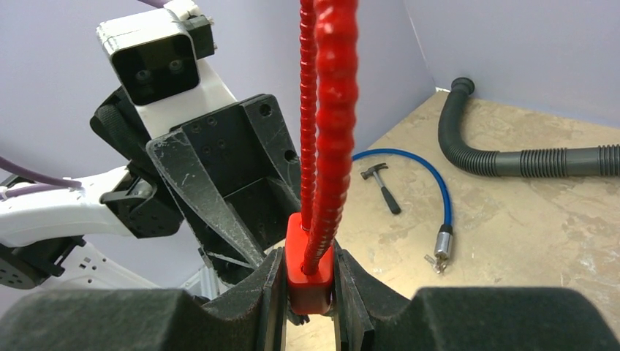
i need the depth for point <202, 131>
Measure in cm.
About 19.3 centimeters from the camera.
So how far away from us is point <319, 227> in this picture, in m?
The depth is 0.085 meters.
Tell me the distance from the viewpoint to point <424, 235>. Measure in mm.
Roughly 571 millimeters.
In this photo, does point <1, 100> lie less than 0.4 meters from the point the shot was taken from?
no
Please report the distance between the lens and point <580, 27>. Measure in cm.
Roughly 47.1 centimeters.
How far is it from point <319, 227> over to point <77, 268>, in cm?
~48.4 centimeters
